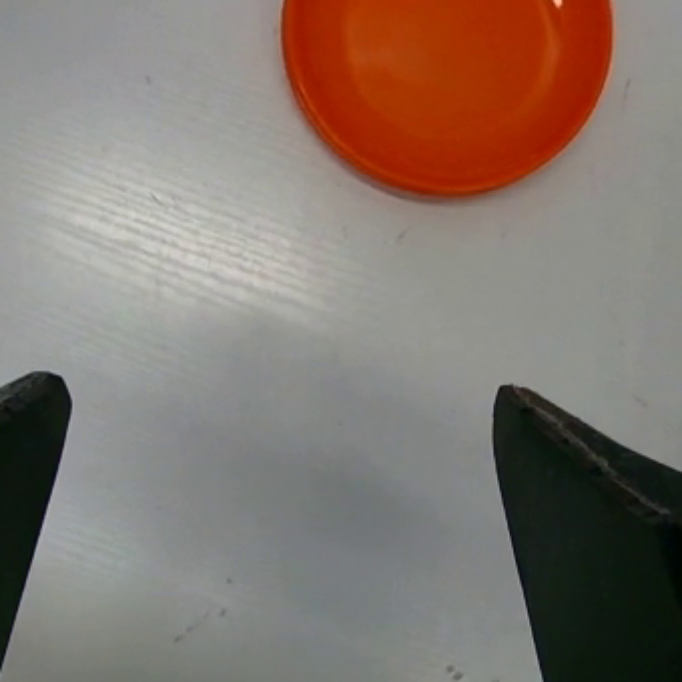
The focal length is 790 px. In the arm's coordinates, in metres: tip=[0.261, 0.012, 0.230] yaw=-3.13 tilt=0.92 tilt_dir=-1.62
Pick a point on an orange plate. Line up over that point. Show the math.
Orange plate: pixel (448, 27)
Spot straight below the gripper: (257, 363)
Error right in the picture: about 0.089 m
Error up in the picture: about 0.160 m
Picture right, in the arm's axes = (cos(yaw), sin(yaw)) = (cos(-3.13), sin(-3.13)) = (-1.000, -0.012)
Picture up, in the arm's axes = (-sin(yaw), cos(yaw)) = (0.012, -1.000)
Move = error right * picture right + error up * picture up = 0.089 * (-1.000, -0.012) + 0.160 * (0.012, -1.000) = (-0.087, -0.161) m
Target = tip + move = (0.261, 0.012) + (-0.087, -0.161) = (0.174, -0.149) m
Length of the move = sqrt((-0.087)^2 + (-0.161)^2) = 0.183 m
Already lined up (within 0.02 m)? 0.183 >= 0.02, so no
